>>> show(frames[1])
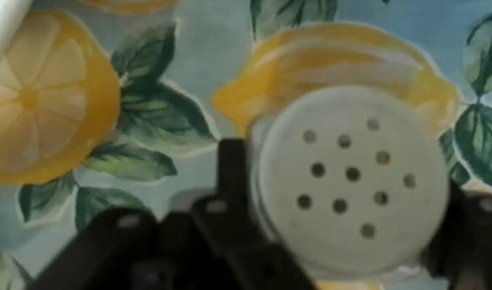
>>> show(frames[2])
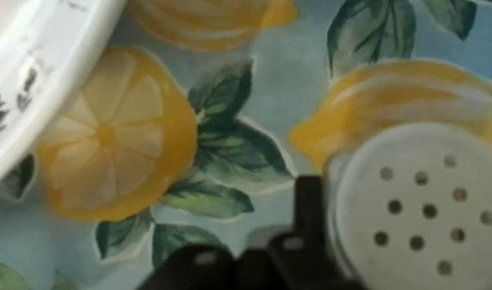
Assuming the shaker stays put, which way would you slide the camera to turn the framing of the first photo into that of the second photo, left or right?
Left
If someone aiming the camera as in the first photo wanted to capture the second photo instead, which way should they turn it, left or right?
Left
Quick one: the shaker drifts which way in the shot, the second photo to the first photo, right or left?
Left
